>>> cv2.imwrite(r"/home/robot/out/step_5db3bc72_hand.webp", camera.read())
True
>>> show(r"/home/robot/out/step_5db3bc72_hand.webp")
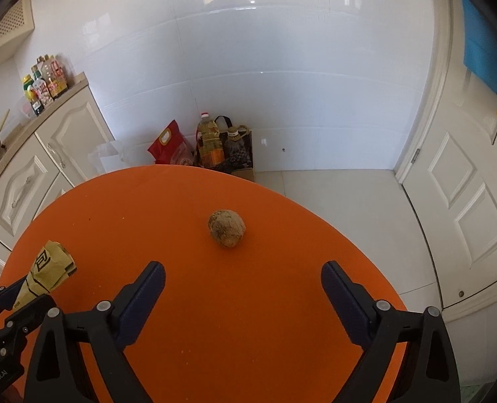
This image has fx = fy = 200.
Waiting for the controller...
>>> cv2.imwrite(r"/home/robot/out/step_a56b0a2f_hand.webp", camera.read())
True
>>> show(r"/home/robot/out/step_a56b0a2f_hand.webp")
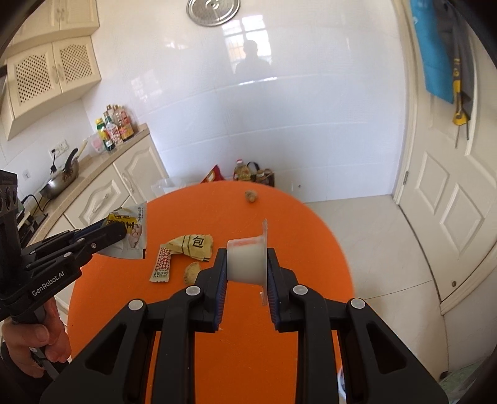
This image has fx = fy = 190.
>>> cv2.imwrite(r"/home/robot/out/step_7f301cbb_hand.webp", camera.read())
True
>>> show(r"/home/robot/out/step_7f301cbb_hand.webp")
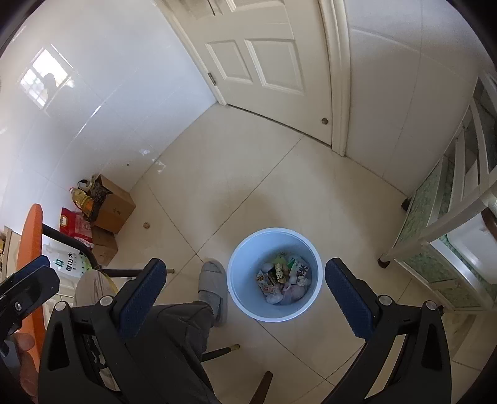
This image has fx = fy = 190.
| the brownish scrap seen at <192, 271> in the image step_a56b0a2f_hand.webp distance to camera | 0.242 m. |
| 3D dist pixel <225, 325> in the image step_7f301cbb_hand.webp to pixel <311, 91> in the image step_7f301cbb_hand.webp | 0.914 m. |
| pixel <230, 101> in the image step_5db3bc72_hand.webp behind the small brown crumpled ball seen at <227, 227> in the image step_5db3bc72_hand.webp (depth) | 0.629 m. |
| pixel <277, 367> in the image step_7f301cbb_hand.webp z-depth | 0.484 m. |
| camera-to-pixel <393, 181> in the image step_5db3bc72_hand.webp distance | 0.967 m. |
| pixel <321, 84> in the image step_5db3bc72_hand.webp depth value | 0.671 m. |
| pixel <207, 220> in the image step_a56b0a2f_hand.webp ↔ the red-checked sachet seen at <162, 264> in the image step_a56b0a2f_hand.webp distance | 0.114 m. |
